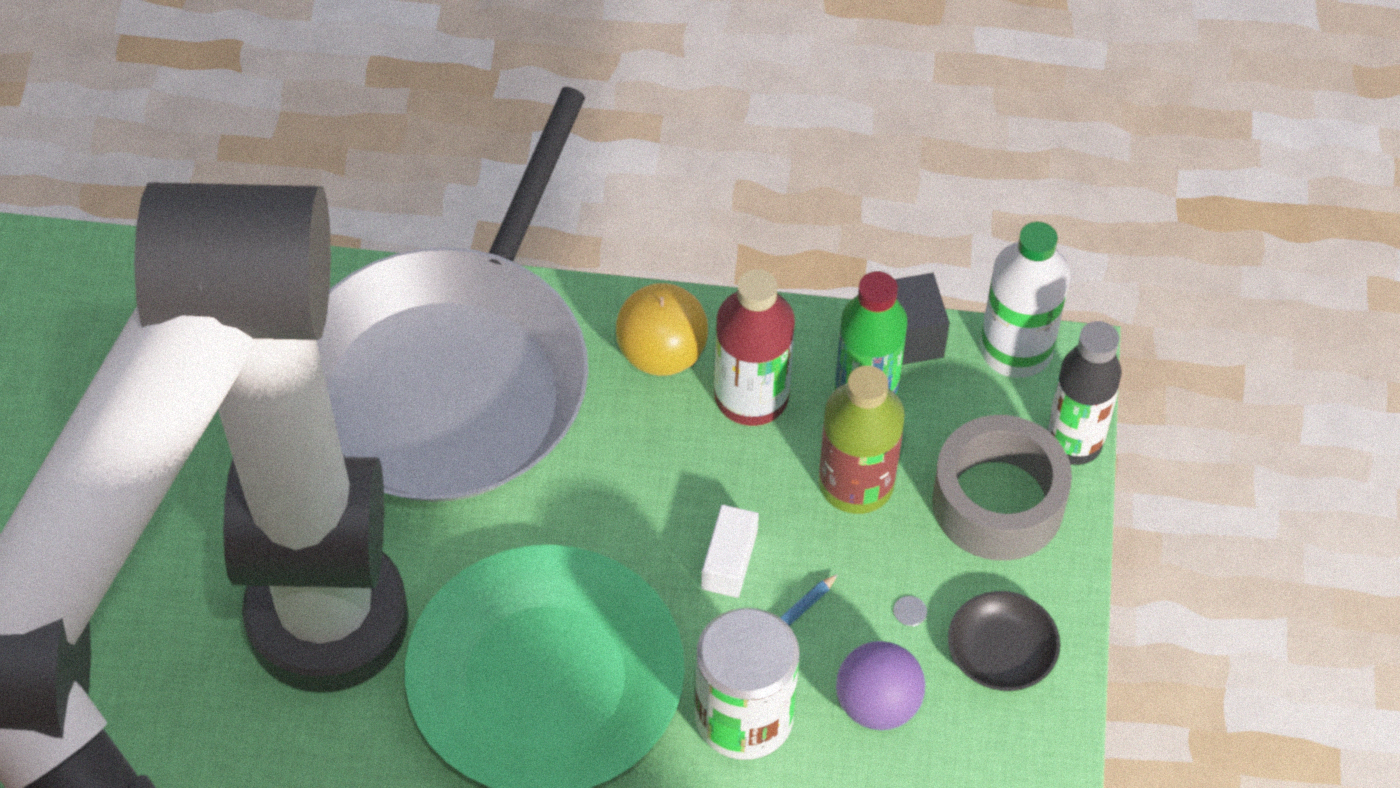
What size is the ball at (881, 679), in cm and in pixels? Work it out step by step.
True size ≈ 6.5 cm
Edges: (881, 641), (881, 729)
Apparent size = 729 - 641 = 88 px
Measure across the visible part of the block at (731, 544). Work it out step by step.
True size ≈ 6.8 cm
Edges: (718, 592), (741, 509)
Apparent size = sqrt((741 - 718)^2 + (592 - 509)^2) = 86 px
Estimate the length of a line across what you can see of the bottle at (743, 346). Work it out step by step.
True size ≈ 6.0 cm
Edges: (715, 346), (792, 348)
Apparent size = sqrt((792 - 715)^2 + (348 - 346)^2) = 77 px
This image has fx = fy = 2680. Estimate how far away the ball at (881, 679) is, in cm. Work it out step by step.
Depth = focal length * true size / apparent size = 2680 * 6.5 / 88 = 198.0 cm
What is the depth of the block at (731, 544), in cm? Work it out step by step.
Depth = focal length * true size / apparent size = 2680 * 6.8 / 86 = 211.9 cm
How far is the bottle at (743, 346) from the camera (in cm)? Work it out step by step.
Depth = focal length * true size / apparent size = 2680 * 6.0 / 77 = 208.8 cm
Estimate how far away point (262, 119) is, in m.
3.31
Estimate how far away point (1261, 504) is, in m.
3.03
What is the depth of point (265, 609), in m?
2.03
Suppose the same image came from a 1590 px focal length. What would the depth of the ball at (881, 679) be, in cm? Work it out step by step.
Depth = focal length * true size / apparent size = 1590 * 6.5 / 88 = 117.4 cm
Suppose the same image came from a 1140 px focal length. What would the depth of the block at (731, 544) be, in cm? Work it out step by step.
Depth = focal length * true size / apparent size = 1140 * 6.8 / 86 = 90.1 cm
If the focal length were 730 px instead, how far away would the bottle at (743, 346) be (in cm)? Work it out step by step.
Depth = focal length * true size / apparent size = 730 * 6.0 / 77 = 56.9 cm
